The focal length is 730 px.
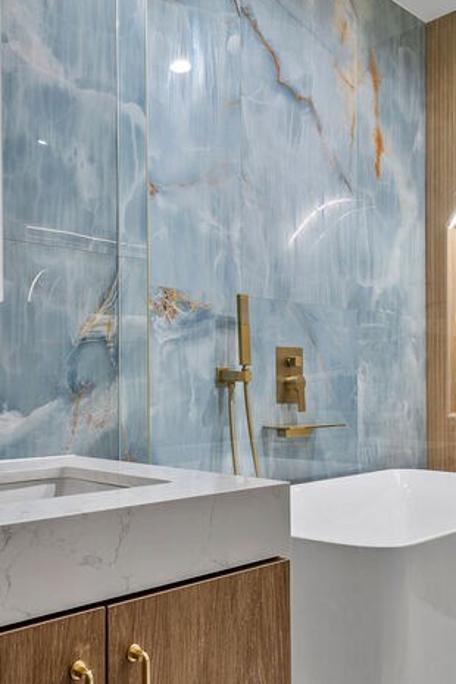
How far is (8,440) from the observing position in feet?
5.07

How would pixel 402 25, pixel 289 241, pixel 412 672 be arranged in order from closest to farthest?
pixel 412 672 → pixel 402 25 → pixel 289 241

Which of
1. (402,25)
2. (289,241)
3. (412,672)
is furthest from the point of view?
(289,241)

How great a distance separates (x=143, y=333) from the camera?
182cm

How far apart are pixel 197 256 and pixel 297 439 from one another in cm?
58

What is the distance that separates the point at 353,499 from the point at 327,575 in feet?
1.87

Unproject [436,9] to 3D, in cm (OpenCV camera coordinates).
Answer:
(46, -74, 170)

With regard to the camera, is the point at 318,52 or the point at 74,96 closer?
the point at 74,96

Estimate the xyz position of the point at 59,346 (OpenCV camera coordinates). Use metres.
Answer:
(-0.38, 0.01, 1.66)

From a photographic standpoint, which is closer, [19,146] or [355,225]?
[19,146]

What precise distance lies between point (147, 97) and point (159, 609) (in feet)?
4.35

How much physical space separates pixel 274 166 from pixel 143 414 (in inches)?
32.2

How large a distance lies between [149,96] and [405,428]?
1.04m

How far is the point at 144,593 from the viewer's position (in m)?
0.98

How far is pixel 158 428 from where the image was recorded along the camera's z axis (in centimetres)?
183

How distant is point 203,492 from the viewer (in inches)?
41.6

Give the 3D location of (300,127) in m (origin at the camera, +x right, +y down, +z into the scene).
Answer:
(0.20, -0.60, 2.13)

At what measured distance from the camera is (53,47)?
5.59 ft

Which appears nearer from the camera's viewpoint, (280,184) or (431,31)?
(431,31)

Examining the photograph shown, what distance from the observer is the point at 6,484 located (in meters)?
1.36

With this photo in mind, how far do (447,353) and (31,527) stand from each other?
3.59ft

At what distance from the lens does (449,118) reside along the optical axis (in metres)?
1.67

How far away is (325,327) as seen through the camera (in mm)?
2065
